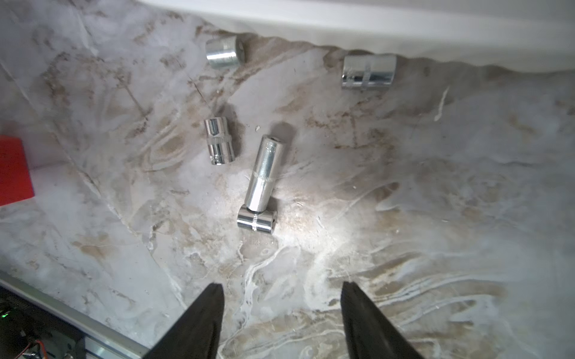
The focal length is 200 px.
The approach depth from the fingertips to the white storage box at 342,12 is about 10mm.
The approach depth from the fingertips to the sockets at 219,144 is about 66mm.
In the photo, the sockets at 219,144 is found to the left of the gripper.
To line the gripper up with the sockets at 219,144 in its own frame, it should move 44mm to the left and 47mm up.
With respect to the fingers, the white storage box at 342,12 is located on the right.
